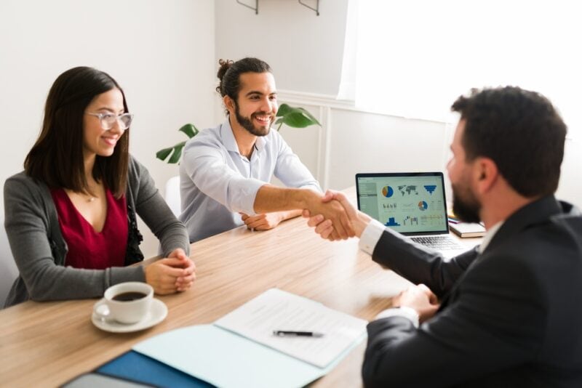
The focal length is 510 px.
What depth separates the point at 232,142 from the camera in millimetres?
2135

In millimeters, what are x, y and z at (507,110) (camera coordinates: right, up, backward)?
(379, 147, -887)

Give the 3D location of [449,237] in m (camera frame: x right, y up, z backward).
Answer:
(0.57, -0.16, -1.82)

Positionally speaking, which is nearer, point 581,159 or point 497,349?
point 497,349

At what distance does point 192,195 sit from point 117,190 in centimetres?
52

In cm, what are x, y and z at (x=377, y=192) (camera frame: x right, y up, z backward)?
(31, 0, -179)

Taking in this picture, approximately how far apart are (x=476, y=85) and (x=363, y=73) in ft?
2.20

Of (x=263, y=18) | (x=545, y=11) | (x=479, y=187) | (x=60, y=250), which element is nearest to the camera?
(x=479, y=187)

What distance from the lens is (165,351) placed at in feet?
3.37

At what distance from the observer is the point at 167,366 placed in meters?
0.99

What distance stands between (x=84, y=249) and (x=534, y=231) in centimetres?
121

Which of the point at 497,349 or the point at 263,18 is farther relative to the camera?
the point at 263,18

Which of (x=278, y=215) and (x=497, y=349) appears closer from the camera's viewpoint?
(x=497, y=349)

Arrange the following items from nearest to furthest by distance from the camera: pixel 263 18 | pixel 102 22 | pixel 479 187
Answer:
pixel 479 187
pixel 102 22
pixel 263 18

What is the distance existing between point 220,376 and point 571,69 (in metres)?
2.30

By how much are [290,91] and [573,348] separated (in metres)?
2.89

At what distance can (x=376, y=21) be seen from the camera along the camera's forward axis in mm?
2949

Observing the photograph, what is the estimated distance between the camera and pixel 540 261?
31.2 inches

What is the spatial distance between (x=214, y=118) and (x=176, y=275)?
2.74 metres

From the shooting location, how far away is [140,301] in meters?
1.10

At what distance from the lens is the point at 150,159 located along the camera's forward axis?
11.3 feet

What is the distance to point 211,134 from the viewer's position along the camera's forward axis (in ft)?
6.95

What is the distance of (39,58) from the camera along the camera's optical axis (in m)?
2.69
